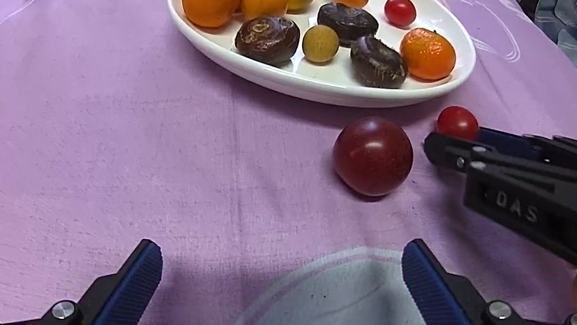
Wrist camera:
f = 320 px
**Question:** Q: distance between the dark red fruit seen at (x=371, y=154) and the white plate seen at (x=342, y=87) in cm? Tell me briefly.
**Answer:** Somewhere around 3.9 cm.

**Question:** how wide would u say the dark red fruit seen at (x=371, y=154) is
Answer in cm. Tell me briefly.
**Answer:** Looks like 3.9 cm.

